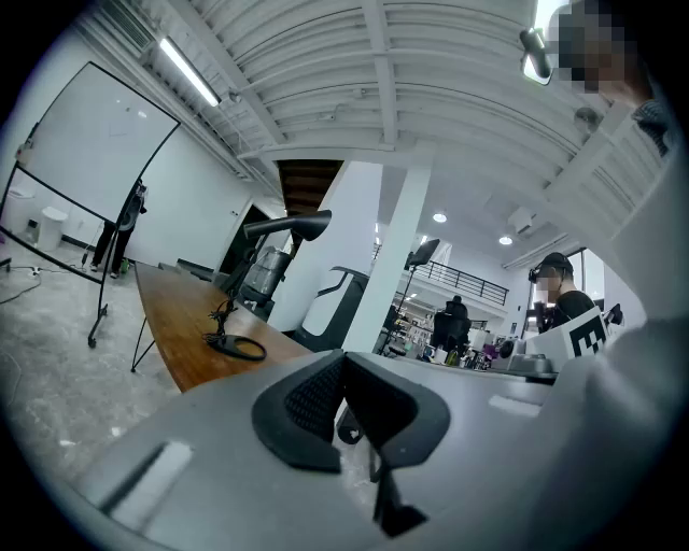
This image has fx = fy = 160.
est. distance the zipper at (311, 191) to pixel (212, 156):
not found
Euclidean distance pixel (342, 122) to the lamp at (289, 226):
2.03 meters
